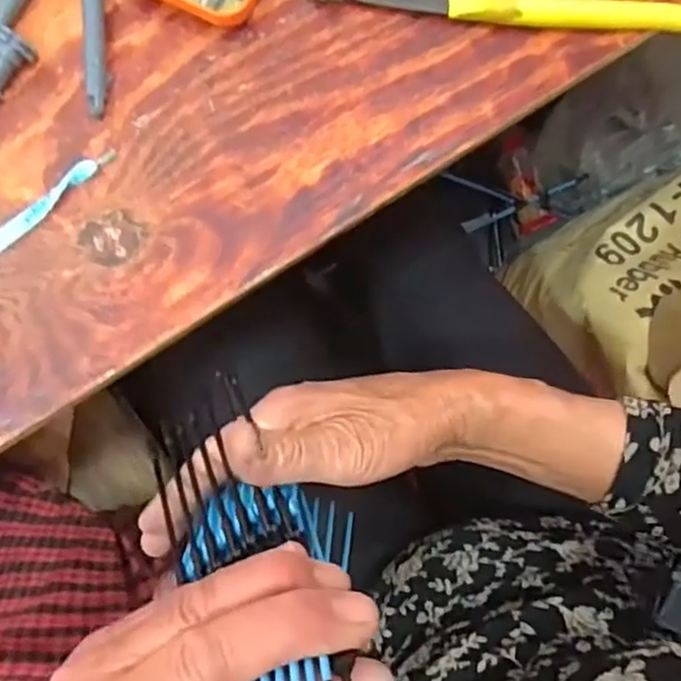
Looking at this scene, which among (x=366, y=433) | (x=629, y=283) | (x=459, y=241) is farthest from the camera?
(x=629, y=283)

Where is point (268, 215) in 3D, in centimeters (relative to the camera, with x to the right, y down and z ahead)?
(-3.7, -6.3, 34.6)

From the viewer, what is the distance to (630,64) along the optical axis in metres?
1.043

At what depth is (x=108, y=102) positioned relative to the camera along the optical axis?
1.153ft

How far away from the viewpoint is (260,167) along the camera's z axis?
1.144 ft

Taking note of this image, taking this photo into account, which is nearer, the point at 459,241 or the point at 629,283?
the point at 459,241

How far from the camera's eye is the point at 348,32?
360 mm

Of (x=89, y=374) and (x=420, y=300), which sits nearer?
(x=89, y=374)

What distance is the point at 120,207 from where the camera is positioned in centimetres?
34.6

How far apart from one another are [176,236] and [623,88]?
0.958 metres

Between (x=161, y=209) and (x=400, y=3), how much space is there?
167mm

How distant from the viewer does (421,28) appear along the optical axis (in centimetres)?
36.1

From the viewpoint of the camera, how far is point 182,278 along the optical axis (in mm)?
342

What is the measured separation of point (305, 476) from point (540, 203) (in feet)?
3.230

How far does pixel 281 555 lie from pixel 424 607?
0.744 feet

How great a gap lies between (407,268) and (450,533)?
230 millimetres

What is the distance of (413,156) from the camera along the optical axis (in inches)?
13.82

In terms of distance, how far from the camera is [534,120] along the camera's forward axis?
1.089 meters

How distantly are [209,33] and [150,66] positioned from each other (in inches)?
1.41

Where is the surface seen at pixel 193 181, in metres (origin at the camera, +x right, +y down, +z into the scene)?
(-0.075, -0.081, 0.348)

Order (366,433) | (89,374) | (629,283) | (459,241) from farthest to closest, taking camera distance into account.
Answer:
(629,283)
(459,241)
(89,374)
(366,433)

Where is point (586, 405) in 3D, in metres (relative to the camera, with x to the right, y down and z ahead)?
(0.117, 0.031, 0.319)

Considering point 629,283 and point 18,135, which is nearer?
point 18,135
